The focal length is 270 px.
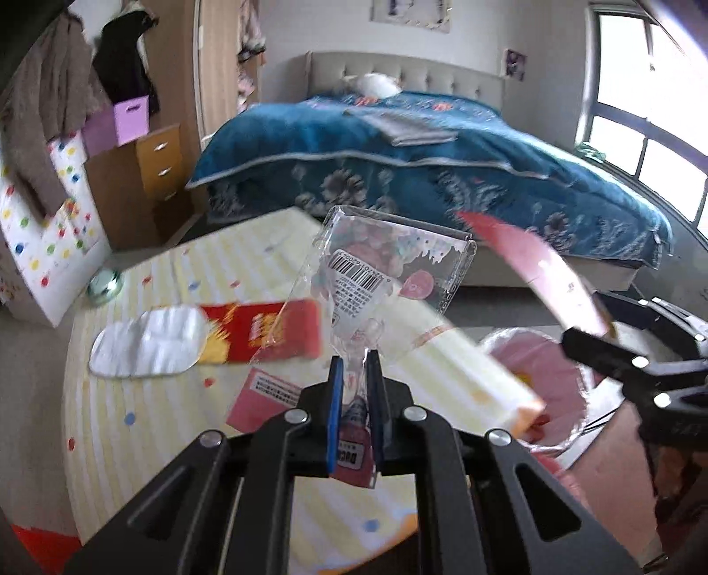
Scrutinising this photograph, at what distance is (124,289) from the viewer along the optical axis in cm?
30.2

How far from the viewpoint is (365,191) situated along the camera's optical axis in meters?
0.561

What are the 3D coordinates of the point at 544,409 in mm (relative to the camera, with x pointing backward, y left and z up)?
(-468, -431, -251)

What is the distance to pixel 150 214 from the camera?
103.0cm

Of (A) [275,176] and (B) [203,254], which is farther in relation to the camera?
(A) [275,176]

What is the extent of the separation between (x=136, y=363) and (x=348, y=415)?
0.243 metres

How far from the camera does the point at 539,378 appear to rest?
0.494 m

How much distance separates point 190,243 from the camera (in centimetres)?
39.1

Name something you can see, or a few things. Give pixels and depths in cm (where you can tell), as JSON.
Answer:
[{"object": "pink card", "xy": [266, 398]}, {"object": "flat red packet", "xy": [266, 332]}, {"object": "worktop", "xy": [146, 434], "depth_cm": 16.5}, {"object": "clear plastic wrapper", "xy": [390, 274]}, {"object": "silver foil pouch", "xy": [146, 343], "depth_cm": 21.6}, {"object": "pink bag", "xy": [544, 381], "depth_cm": 47.7}]

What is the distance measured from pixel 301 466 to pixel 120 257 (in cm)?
167.1

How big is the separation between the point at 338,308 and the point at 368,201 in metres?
0.503

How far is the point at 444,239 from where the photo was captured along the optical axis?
130mm

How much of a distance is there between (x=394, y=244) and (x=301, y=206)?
1.642 feet

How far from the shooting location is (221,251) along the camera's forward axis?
0.373m

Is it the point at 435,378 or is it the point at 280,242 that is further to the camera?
the point at 280,242

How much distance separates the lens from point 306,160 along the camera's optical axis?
0.512 meters

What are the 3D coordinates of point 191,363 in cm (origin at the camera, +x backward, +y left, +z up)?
(-22.3, 15.5, -6.2)

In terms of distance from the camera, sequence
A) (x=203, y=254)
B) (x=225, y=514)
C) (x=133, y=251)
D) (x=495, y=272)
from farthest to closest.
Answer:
(x=133, y=251) > (x=495, y=272) > (x=203, y=254) > (x=225, y=514)
